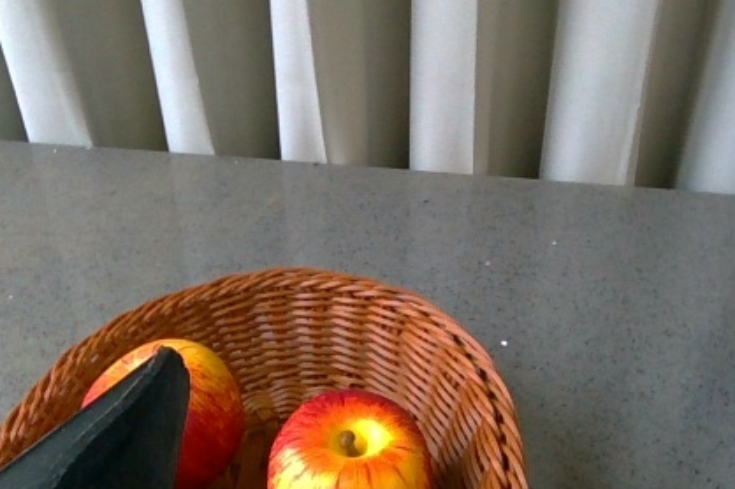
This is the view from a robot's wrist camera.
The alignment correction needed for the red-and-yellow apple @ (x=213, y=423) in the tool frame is 9.5 centimeters left and 17.0 centimeters down.
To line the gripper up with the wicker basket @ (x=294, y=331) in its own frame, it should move 7.2 centimeters left and 19.3 centimeters down.
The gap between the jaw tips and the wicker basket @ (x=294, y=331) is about 32.6 centimeters.
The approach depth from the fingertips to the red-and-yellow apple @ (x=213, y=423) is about 15.6 centimeters.
